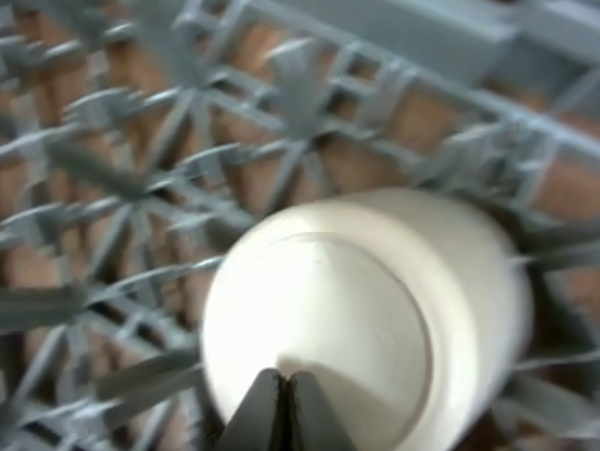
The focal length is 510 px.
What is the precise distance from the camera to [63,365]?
206 millimetres

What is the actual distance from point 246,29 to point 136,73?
5.3 centimetres

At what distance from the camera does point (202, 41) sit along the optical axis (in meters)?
0.22

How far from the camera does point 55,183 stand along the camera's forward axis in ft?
0.72

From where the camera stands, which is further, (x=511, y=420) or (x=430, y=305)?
(x=511, y=420)

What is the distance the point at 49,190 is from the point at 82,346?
68mm

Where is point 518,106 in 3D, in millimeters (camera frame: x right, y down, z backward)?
(89, -49, -209)

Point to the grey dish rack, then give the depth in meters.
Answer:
(22, 166), 0.222 meters

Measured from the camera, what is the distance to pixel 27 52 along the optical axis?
216 mm

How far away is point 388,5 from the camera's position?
0.590 ft

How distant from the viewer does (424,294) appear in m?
0.10

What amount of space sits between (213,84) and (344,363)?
0.506ft

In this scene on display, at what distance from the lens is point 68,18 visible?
0.20m

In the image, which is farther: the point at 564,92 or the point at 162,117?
the point at 162,117

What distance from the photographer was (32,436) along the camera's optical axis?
0.662 ft

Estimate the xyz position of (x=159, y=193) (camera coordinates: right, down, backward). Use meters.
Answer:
(-0.059, -0.014, -0.214)

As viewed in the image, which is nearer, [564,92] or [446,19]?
[446,19]

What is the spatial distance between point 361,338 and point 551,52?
134 mm
